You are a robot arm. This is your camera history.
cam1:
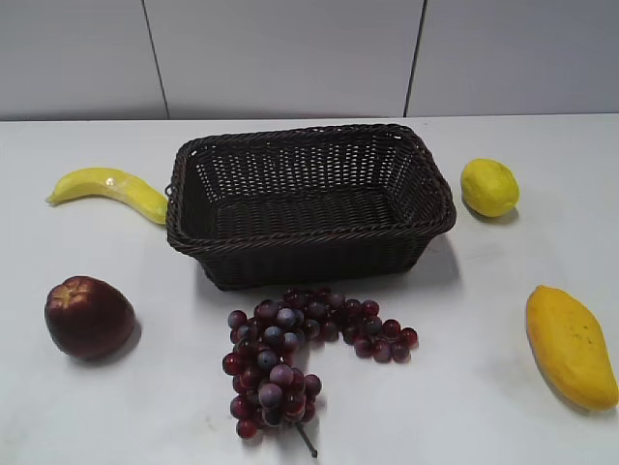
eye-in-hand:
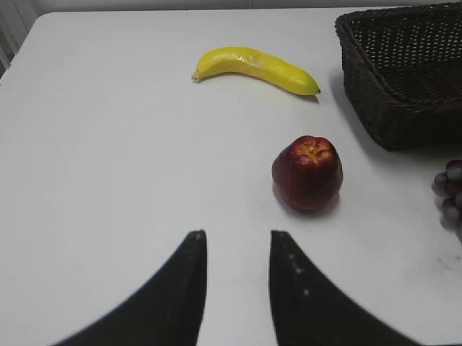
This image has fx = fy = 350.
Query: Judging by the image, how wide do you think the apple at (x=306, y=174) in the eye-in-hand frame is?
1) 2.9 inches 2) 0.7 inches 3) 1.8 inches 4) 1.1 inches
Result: 1
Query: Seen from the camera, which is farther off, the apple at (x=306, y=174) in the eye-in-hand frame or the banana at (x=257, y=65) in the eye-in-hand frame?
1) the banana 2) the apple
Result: 1
